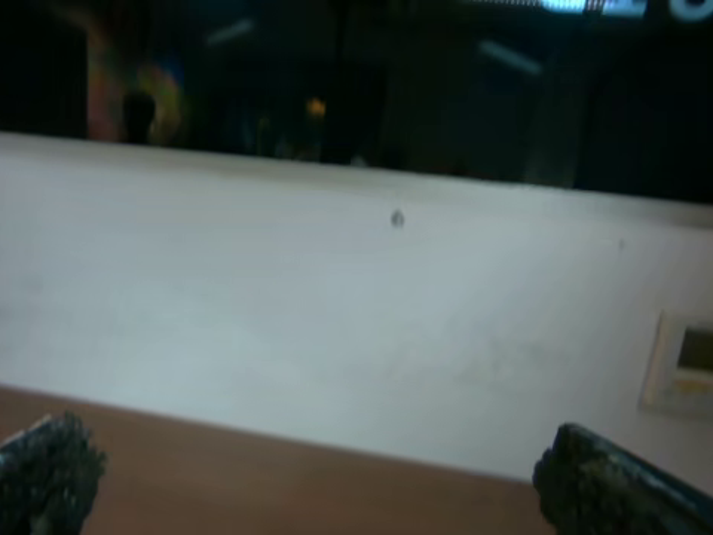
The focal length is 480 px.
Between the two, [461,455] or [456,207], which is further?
[461,455]

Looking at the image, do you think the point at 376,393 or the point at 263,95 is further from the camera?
the point at 376,393

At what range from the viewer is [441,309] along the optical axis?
2.124ft

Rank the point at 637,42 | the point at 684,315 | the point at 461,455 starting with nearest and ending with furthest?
the point at 637,42 → the point at 684,315 → the point at 461,455

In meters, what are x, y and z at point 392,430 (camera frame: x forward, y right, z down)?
(0.684, 0.050, 0.229)

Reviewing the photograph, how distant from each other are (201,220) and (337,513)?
410 mm

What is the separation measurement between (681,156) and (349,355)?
0.474m

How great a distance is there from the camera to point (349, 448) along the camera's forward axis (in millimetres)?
694

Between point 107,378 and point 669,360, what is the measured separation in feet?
2.545

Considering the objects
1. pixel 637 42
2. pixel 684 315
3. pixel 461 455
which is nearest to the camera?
pixel 637 42

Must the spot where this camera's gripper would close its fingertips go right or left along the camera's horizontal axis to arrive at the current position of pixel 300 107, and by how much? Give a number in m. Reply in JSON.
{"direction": "left", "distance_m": 0.065}

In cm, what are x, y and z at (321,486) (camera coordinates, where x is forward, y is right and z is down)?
(59.7, -4.4, 27.3)

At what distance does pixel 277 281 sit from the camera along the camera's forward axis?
65.9 centimetres

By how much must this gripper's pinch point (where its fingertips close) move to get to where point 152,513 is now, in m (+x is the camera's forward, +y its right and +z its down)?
(0.409, -0.214, 0.231)

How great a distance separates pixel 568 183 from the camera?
0.607 meters

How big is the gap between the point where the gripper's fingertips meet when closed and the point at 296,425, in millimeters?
636

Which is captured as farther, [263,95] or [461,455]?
[461,455]

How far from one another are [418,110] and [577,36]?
0.198 meters

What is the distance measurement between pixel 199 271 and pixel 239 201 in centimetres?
11.6

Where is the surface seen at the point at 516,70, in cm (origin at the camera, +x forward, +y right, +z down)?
(58.9, 19.0, -23.6)

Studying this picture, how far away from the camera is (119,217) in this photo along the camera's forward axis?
0.662 meters

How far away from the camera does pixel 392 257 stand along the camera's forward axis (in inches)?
25.22

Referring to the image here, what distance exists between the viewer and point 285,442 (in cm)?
68.6

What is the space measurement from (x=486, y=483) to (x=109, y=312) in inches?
23.07

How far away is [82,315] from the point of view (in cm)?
69.4

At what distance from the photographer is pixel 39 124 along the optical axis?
646mm

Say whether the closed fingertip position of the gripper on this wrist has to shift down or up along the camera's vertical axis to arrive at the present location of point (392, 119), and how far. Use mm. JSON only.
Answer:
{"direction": "up", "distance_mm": 220}
